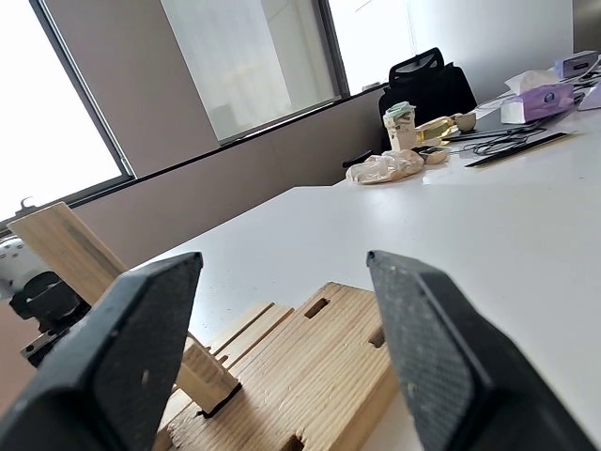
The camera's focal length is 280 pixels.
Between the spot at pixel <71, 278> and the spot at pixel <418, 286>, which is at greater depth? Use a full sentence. When the spot at pixel <71, 278> and the spot at pixel <418, 286> are compared by camera distance, the farther is the spot at pixel <71, 278>.
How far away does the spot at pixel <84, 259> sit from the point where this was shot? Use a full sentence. From where the picture was taken, the spot at pixel <84, 259> is about 20.4 cm away.
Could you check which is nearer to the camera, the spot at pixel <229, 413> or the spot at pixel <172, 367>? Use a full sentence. Between the spot at pixel <229, 413> and the spot at pixel <172, 367>, the one that comes first in depth is the spot at pixel <172, 367>.
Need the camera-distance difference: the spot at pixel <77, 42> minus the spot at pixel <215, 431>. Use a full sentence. Relative to the spot at pixel <215, 431>, the spot at pixel <77, 42> is further back by 89.0 cm.
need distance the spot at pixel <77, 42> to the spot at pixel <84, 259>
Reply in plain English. Straight-line distance, the spot at pixel <77, 42> to the spot at pixel <84, 259>: 137.4 cm.
